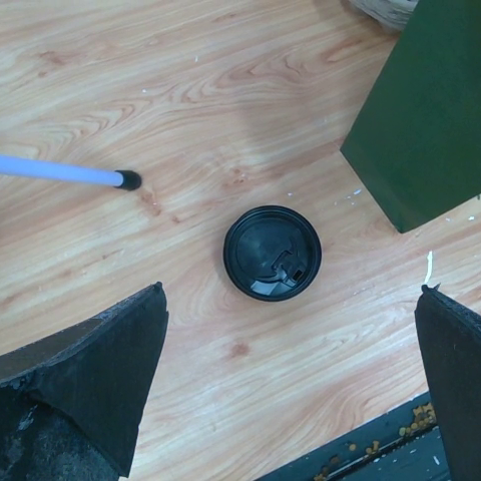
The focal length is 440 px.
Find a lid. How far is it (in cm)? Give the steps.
Position in the image: (292, 291)
Edges: (222, 253), (321, 253)
Size in the image = 321 - 222 = 99 px
True size ≈ 9.3 cm
Distance from the camera = focal length * true size / size in the image = 440 * 9.3 / 99 = 41.3 cm
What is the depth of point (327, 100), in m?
0.46
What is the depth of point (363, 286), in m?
0.44
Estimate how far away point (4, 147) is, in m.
0.42
